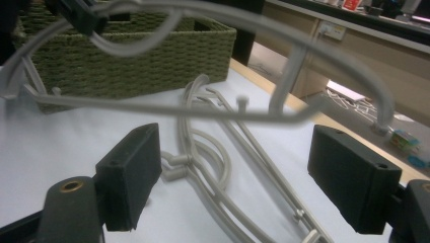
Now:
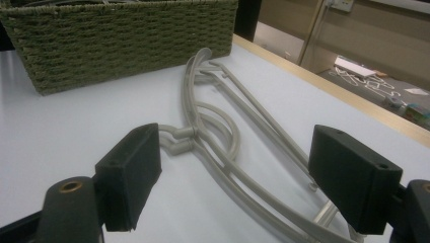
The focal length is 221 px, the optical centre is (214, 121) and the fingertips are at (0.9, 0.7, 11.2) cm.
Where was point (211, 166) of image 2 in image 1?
[203, 194]
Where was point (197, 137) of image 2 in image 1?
[191, 164]
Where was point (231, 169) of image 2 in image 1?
[220, 198]
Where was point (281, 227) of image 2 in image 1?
out of view
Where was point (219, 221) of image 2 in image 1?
out of view
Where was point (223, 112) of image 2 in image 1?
[217, 141]
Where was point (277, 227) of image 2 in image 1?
out of view
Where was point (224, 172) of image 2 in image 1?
[214, 200]
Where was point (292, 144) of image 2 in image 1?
[279, 176]
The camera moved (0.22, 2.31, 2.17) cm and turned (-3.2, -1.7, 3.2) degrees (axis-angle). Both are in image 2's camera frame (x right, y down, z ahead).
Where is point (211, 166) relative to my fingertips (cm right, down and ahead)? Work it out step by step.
In image 1: (203, 194)
Lens distortion: small
Corrected for the turn = (203, 194) rotated by (3.2, 1.7, -3.2) degrees = (213, 181)
Disparity in y = 181 − 166 = 15 px
Pixels from centre = 181 − 121 = 60 px
Depth = (focal length × move down − pixels from centre × move ahead) ÷ disparity = (221 × 2.31 − 60 × 2.17) ÷ 15 = (510.51 − 130.2) ÷ 15 = 380.31 ÷ 15 = 25.4 cm
Right of the camera = (x − centre x) × depth ÷ focal length = (211 − 214) × 25.4 ÷ 221 = -0.3 cm
Down from the camera = (y − centre y) × depth ÷ focal length = (166 − 121) × 25.4 ÷ 221 = 5.2 cm
From the fingertips = (right, down, depth) − fingertips = (-0.3, 5.2, 25.4) − (0.9, 0.7, 11.2) = (-1.2, 4.5, 14.2) cm
Would the fingertips close on that exact spot? no
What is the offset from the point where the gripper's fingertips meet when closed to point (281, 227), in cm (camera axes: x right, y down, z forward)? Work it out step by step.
In image 1: out of view, so can't triangulate
Depth by eye ≈ 20.2 cm
Right of the camera = (x − centre x) × depth ÷ focal length = (281 − 214) × 20.2 ÷ 221 = 6.1 cm
Down from the camera = (y − centre y) × depth ÷ focal length = (227 − 121) × 20.2 ÷ 221 = 9.7 cm
From the fingertips = (right, down, depth) − fingertips = (6.1, 9.7, 20.2) − (0.9, 0.7, 11.2) = (5.2, 9.0, 9.0) cm
Would the fingertips close on that exact spot? no
